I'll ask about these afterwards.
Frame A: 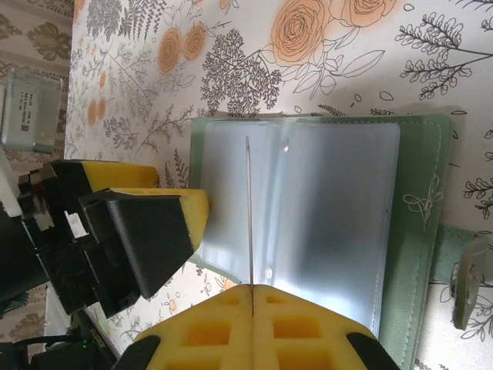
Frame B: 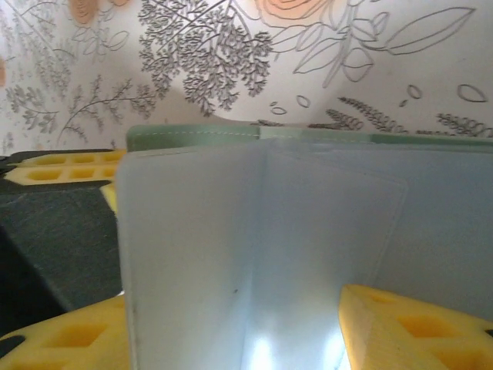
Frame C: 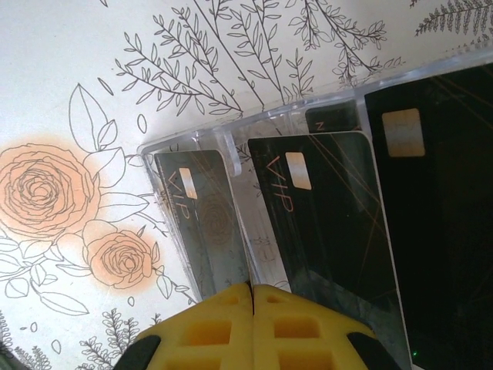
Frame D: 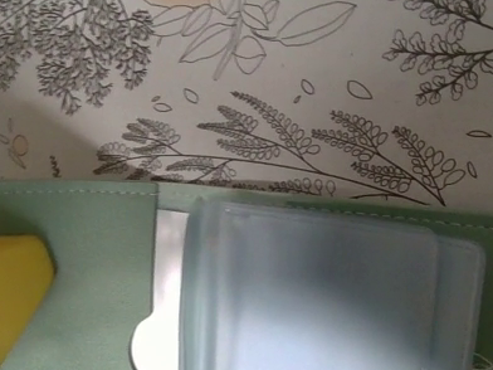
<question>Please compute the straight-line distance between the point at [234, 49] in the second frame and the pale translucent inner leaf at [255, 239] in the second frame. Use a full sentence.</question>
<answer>In the real scene, the point at [234, 49] in the second frame and the pale translucent inner leaf at [255, 239] in the second frame are separated by 74mm, point to point.</answer>
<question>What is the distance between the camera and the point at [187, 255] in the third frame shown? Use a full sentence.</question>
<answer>The range from the camera to the point at [187, 255] in the third frame shown is 136mm.</answer>
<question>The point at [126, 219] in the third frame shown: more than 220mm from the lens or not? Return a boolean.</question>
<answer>False</answer>
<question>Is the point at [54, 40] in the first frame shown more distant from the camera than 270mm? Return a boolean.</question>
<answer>True</answer>
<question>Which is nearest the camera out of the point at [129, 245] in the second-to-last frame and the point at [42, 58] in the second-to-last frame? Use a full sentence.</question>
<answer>Of the point at [129, 245] in the second-to-last frame and the point at [42, 58] in the second-to-last frame, the lower depth value goes to the point at [42, 58] in the second-to-last frame.</answer>
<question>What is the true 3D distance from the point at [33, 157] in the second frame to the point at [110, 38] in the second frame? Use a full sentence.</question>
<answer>The distance of the point at [33, 157] in the second frame from the point at [110, 38] in the second frame is about 91mm.</answer>
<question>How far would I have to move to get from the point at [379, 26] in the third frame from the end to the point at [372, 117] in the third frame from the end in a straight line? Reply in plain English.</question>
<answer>Straight-line distance, the point at [379, 26] in the third frame from the end to the point at [372, 117] in the third frame from the end: 26mm.</answer>
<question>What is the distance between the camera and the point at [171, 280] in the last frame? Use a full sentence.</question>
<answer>As far as I can tell, the point at [171, 280] in the last frame is 145mm from the camera.</answer>
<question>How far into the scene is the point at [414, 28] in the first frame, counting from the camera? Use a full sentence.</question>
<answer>The point at [414, 28] in the first frame is at a depth of 123mm.</answer>
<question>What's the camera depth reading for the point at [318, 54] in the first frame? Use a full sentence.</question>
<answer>As far as I can tell, the point at [318, 54] in the first frame is 156mm from the camera.</answer>
